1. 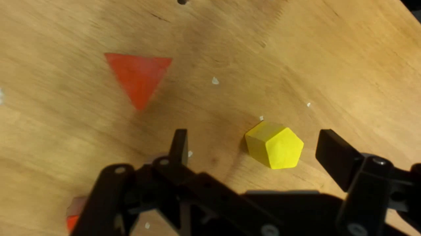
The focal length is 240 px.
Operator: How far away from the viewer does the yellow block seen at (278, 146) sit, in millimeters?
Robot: Around 215 mm.
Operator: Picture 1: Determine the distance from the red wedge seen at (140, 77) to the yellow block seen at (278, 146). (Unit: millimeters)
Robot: Around 136 mm.
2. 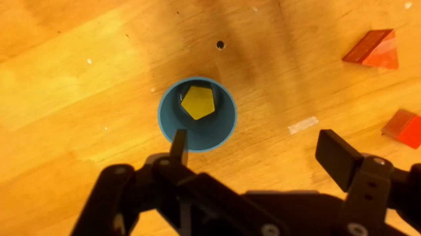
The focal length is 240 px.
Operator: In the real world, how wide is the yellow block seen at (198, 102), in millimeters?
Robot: Around 44 mm.
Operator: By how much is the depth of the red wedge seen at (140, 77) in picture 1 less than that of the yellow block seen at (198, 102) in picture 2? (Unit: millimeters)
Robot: 106 mm.
